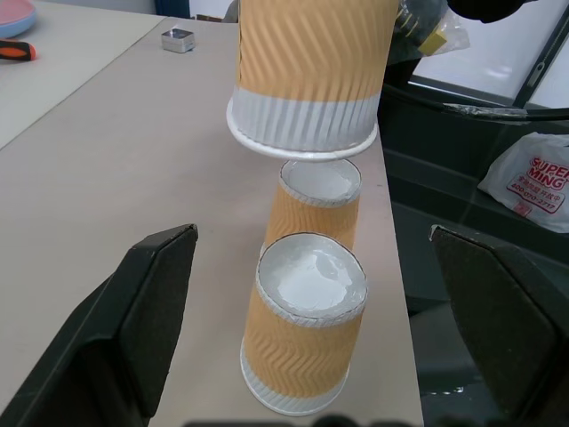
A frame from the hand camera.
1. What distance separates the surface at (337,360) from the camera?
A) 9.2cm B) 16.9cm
B
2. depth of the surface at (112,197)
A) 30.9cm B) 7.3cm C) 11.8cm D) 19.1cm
A
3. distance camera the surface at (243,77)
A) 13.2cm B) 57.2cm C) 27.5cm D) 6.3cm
A
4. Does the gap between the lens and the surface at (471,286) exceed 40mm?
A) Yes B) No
A
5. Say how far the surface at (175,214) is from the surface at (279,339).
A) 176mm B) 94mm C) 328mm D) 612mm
A
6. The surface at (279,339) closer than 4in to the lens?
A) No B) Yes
A
